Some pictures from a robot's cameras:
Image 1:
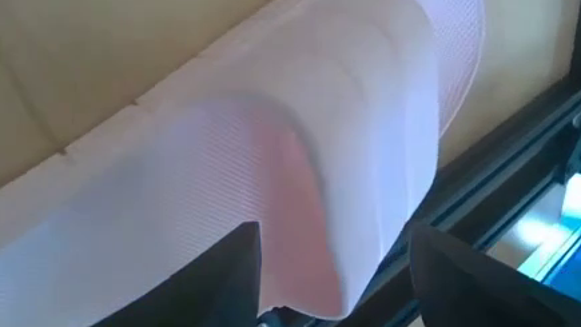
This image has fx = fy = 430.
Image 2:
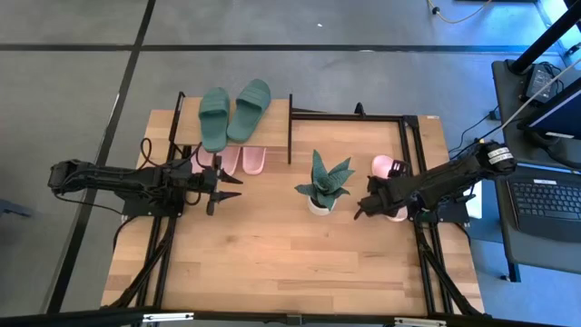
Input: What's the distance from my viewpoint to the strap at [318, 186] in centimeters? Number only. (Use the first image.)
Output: 13.5
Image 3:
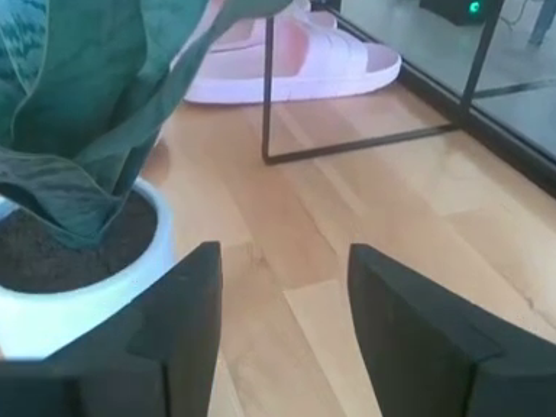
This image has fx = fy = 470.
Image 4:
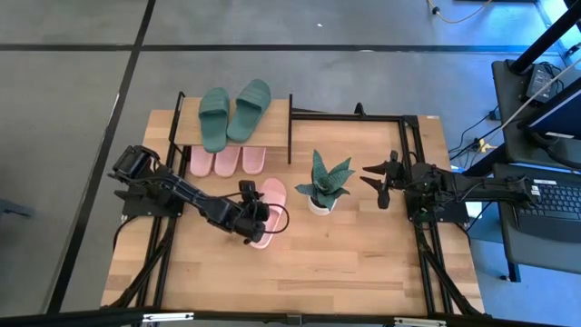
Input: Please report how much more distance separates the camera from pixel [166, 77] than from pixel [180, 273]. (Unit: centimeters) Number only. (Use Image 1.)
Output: 7.6
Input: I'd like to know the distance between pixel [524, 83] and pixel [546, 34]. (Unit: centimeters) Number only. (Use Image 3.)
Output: 91.4
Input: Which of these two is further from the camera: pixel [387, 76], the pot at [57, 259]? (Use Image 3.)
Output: pixel [387, 76]
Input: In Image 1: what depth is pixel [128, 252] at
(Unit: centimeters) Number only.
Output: 14.4
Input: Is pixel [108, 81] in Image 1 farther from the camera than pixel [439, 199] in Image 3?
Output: no
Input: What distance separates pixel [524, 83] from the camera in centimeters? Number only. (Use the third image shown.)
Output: 268.4
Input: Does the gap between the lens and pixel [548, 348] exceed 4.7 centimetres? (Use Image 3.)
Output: yes
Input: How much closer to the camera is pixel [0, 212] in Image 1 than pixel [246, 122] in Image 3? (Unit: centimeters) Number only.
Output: 32.4
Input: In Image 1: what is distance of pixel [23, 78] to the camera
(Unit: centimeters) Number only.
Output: 12.6
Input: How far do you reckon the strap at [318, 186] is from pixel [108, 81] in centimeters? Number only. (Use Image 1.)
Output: 7.4
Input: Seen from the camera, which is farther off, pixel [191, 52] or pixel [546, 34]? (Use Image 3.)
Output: pixel [546, 34]
